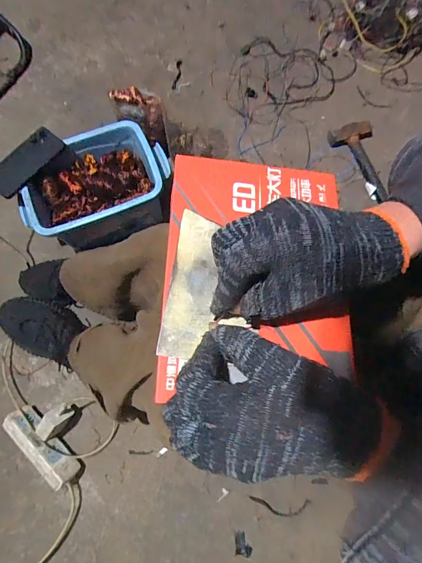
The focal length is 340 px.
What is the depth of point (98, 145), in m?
0.675
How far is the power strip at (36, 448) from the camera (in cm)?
67.6
